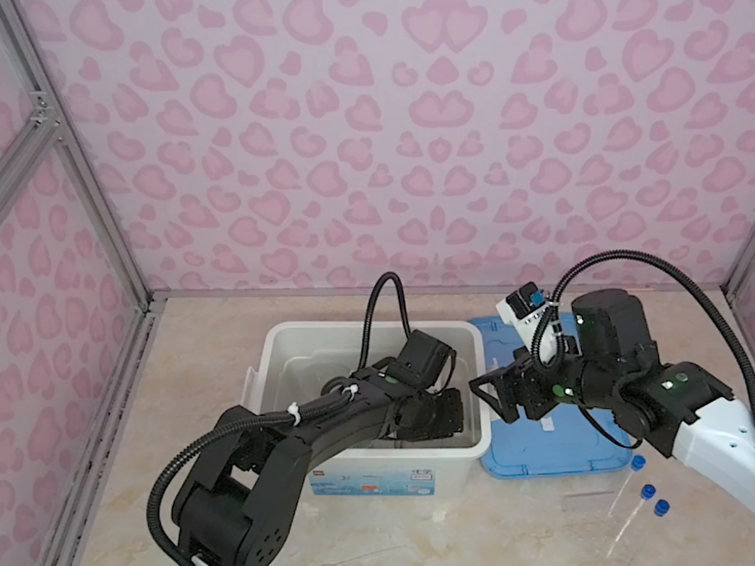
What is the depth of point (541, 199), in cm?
110.5
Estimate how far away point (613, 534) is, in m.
0.90
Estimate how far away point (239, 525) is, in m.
0.53
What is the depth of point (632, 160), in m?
1.05
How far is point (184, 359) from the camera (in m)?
1.13
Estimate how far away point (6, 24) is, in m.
0.84
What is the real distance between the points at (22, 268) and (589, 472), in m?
0.91
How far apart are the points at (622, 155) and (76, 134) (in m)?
0.89
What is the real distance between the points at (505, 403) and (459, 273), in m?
0.57
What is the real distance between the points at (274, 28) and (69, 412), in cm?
69.3
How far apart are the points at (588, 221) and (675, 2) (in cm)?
38.1
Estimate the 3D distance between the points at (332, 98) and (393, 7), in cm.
16.4
